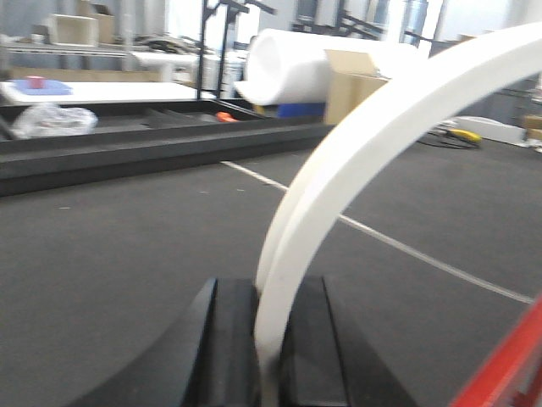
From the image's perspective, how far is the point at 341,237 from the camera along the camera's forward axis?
2.900 feet

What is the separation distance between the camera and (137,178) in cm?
107.0

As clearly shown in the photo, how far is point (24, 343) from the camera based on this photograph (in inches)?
20.73

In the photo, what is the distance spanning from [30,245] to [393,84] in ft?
2.57

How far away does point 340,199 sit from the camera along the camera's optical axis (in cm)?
9.1

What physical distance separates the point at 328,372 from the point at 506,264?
926 millimetres

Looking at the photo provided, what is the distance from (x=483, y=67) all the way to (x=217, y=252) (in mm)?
719

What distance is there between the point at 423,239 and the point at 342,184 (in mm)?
904

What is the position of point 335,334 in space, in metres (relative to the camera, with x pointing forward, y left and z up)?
(0.092, -0.016, -0.033)

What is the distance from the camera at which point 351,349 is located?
8.7 centimetres

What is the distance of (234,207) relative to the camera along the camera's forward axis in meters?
0.97

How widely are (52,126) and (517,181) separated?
1556mm

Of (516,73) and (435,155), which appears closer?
(516,73)

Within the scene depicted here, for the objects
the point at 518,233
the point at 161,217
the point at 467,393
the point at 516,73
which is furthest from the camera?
the point at 518,233

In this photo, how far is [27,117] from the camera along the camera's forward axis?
1500 mm

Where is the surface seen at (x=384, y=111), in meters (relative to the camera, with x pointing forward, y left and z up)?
(0.090, -0.026, 0.016)

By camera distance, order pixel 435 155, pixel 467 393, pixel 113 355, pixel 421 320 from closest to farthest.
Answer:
pixel 467 393, pixel 113 355, pixel 421 320, pixel 435 155

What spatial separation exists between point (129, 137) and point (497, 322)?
0.98 m

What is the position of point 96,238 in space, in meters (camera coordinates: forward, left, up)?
(0.777, 0.306, -0.100)

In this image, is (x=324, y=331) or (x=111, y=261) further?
(x=111, y=261)

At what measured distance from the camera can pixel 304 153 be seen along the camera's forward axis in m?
1.46

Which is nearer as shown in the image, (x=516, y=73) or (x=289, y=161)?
(x=516, y=73)

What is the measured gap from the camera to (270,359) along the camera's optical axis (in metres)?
0.09
